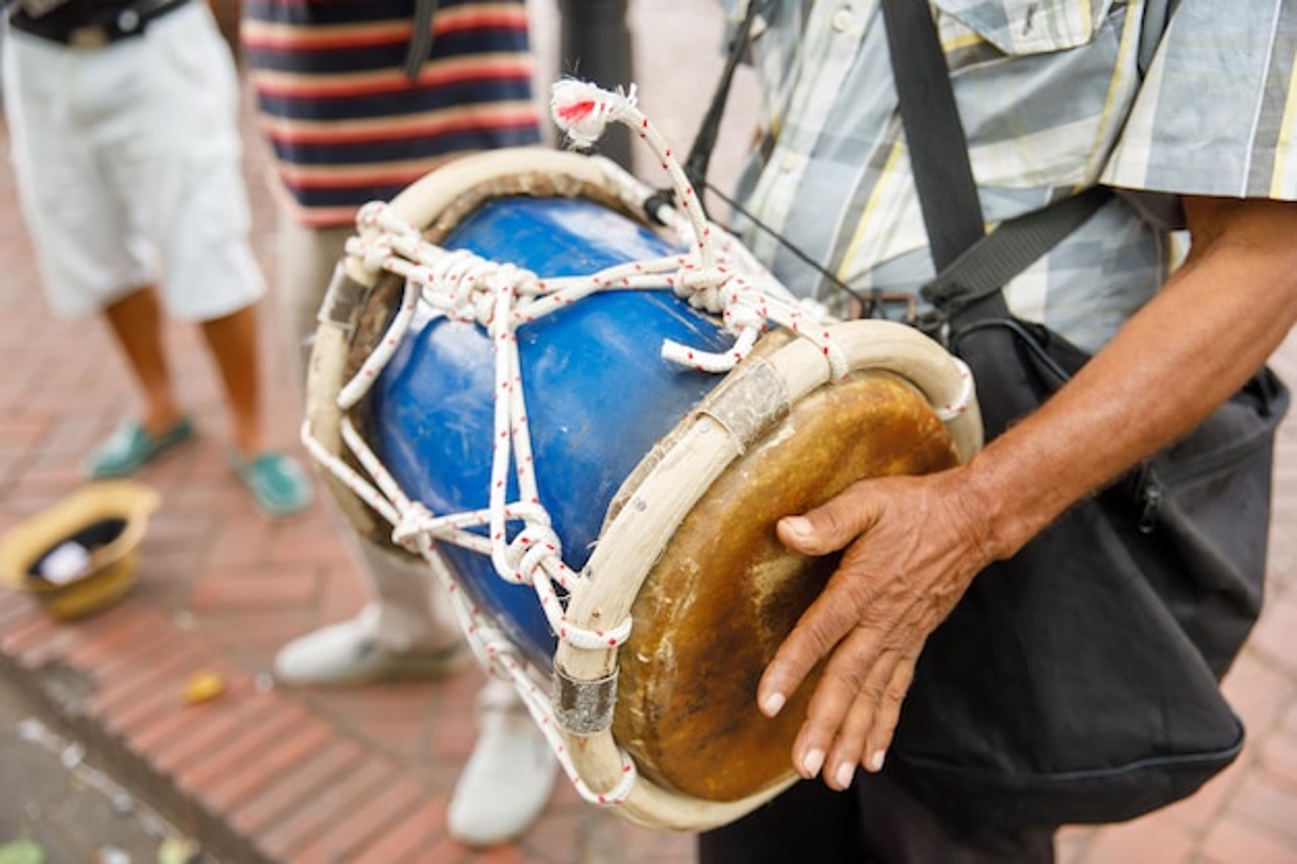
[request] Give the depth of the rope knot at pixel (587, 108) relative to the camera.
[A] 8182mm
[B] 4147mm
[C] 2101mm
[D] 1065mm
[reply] [D] 1065mm
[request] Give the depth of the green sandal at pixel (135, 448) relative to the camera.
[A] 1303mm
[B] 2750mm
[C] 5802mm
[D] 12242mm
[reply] [B] 2750mm
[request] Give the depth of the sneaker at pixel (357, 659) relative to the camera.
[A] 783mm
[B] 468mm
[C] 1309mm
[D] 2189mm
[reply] [D] 2189mm
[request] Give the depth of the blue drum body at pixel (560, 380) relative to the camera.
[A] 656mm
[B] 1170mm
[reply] [B] 1170mm
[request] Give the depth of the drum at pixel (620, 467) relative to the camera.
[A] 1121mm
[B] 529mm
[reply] [A] 1121mm
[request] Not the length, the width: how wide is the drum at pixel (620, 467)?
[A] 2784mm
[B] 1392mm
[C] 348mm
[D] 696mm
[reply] [C] 348mm
